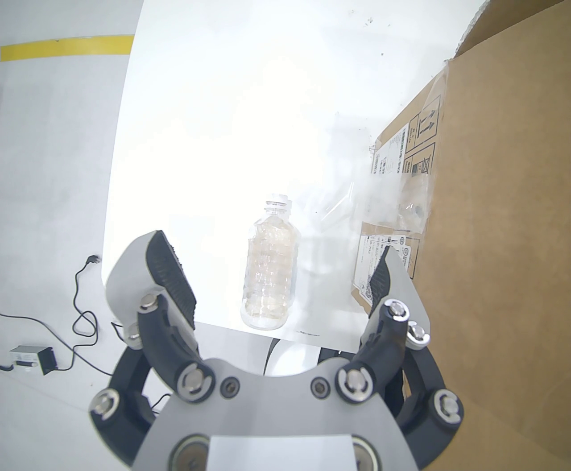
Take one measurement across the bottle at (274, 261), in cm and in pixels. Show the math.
Physical size ≈ 5.8 cm
Edge pixels: (247, 259), (293, 264)
Size in the image = √((293 − 247)² + (264 − 259)²) = 46 px
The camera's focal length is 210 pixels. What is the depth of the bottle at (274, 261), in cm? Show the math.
Depth = focal length × physical size ÷ size in the image = 210 × 5.8 ÷ 46 = 26.5 cm
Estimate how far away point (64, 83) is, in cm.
92.4
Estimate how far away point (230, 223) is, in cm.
27.9
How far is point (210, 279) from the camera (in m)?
0.292
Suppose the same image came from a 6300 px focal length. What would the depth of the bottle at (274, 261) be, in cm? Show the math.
Depth = focal length × physical size ÷ size in the image = 6300 × 5.8 ÷ 46 = 794.3 cm
